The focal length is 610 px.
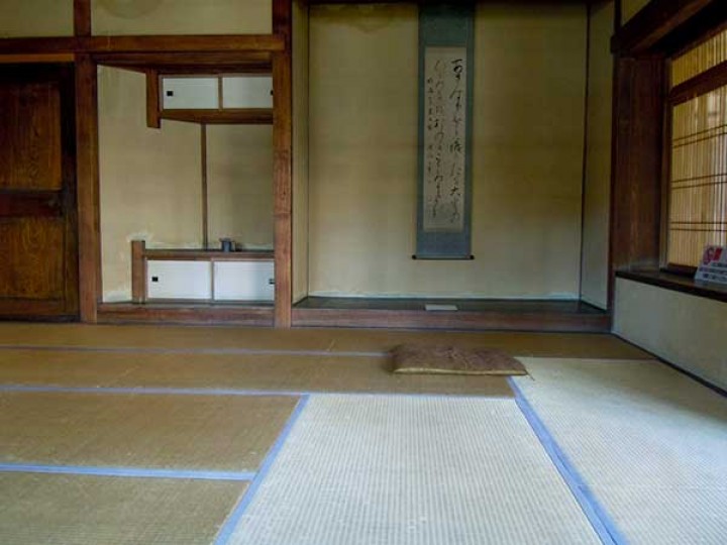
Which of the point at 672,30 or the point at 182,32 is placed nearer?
the point at 672,30

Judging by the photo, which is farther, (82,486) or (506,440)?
(506,440)

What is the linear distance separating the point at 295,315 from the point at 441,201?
182cm

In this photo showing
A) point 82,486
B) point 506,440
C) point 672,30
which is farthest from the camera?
point 672,30

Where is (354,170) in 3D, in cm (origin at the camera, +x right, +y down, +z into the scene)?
(-8, -99, 591)

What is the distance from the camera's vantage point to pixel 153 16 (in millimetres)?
5020

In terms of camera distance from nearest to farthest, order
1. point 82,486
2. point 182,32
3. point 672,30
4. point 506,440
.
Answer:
point 82,486 < point 506,440 < point 672,30 < point 182,32

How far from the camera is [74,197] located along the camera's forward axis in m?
5.16

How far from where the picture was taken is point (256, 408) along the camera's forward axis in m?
2.79

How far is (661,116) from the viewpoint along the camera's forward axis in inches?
179

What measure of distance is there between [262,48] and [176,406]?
3210 mm

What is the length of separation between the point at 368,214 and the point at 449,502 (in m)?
4.26

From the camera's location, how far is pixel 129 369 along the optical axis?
3.50 m

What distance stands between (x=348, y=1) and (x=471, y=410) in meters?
4.24

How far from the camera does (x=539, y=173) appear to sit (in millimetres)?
5770

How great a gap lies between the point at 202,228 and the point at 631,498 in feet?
16.3

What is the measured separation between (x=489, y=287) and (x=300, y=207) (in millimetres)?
1952

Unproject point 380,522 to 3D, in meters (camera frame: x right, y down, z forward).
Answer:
(0.05, 0.71, 1.75)

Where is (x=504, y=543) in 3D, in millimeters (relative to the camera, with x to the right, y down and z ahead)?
(377, 725, 1637)

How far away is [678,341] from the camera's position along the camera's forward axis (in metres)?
3.69

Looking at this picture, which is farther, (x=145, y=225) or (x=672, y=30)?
(x=145, y=225)

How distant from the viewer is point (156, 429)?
250cm

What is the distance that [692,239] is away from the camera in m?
4.21
